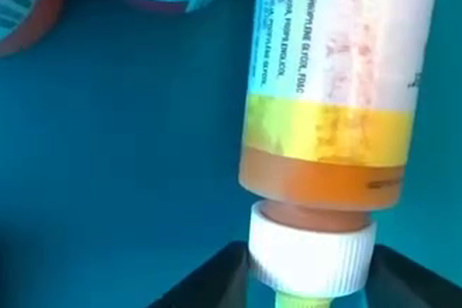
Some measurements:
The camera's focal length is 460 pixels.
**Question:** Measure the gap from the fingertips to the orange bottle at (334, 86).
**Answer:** 4.8 cm

